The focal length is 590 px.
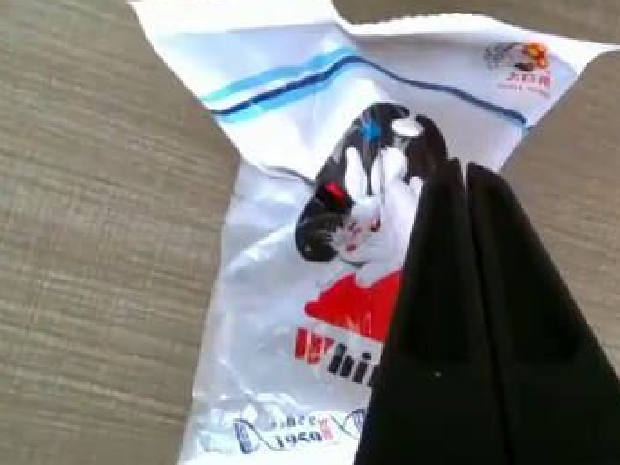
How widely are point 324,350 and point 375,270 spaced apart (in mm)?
30

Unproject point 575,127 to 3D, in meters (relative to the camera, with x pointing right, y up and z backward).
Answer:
(0.114, 0.045, -0.238)

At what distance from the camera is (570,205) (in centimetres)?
23.8

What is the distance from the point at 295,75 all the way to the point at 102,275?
0.348ft

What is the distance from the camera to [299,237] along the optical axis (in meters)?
0.196

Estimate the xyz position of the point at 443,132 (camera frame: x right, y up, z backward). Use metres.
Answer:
(0.043, 0.032, -0.186)

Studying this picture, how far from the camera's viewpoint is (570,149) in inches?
9.37

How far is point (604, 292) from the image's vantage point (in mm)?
237

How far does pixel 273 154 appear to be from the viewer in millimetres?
199

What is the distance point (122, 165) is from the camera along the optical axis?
235 mm

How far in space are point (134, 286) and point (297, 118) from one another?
0.302 feet

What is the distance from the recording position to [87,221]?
234 mm

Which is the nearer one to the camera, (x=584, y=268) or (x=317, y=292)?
(x=317, y=292)

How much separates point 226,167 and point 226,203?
0.014 m

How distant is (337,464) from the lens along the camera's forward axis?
0.189 meters

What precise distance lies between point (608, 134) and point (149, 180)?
18.9 cm

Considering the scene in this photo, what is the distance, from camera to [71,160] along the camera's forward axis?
235 millimetres

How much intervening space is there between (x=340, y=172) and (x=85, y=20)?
0.119 m

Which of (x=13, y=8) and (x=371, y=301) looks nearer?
(x=371, y=301)

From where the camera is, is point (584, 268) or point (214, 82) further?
point (584, 268)

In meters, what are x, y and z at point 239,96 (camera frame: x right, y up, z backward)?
(-0.021, 0.043, -0.193)
